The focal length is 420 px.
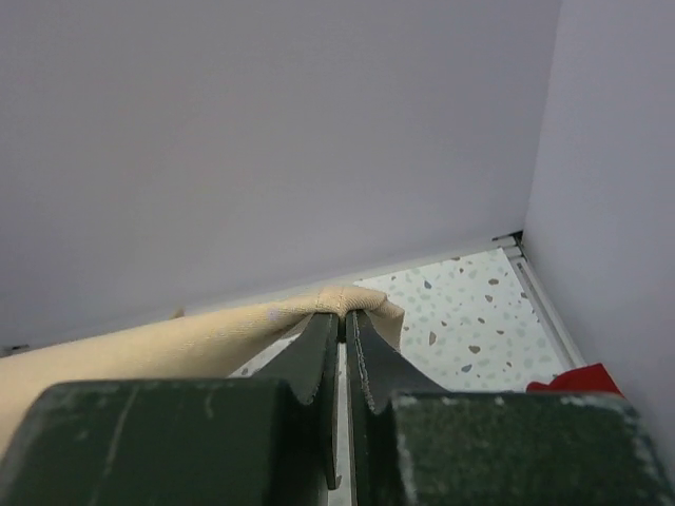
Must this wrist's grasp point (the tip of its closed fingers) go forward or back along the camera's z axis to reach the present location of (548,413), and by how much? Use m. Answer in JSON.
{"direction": "back", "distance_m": 0.117}

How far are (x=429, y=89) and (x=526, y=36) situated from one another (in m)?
0.144

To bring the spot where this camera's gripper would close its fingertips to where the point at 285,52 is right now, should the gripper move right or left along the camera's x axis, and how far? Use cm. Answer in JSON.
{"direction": "left", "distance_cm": 7.8}

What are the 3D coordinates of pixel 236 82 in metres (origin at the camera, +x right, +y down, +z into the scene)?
(-0.148, -0.239, 0.558)

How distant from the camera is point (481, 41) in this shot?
0.561m

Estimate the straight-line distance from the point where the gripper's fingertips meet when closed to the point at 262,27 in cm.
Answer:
48.6

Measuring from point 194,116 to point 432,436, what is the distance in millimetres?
635

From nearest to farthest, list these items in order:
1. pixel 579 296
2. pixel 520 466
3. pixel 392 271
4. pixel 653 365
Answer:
pixel 520 466 → pixel 653 365 → pixel 579 296 → pixel 392 271

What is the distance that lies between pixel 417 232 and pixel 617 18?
0.457 meters

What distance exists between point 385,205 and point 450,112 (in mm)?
198

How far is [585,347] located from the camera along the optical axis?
68.8cm

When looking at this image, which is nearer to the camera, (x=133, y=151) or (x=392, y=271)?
(x=133, y=151)

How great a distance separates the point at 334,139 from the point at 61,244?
0.515 meters

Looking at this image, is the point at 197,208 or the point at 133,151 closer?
the point at 133,151

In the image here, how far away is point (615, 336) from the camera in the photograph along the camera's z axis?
596 mm

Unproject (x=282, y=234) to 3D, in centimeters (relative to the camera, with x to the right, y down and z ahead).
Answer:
(-12.0, -4.7, 78.0)

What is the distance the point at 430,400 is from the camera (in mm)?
33

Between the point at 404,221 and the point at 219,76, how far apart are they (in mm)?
411

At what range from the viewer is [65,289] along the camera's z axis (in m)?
0.810

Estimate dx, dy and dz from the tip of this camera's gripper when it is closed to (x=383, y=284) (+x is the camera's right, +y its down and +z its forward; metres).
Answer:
(0.077, 0.032, 0.688)

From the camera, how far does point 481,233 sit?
0.853m

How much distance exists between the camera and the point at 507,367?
26.69 inches

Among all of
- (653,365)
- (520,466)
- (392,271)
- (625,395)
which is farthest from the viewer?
(392,271)

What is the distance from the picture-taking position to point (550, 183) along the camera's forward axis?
69.7cm

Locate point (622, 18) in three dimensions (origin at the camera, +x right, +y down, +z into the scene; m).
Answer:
(0.299, -0.261, 0.444)

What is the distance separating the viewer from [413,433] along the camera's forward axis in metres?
0.031

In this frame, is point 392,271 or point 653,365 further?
point 392,271
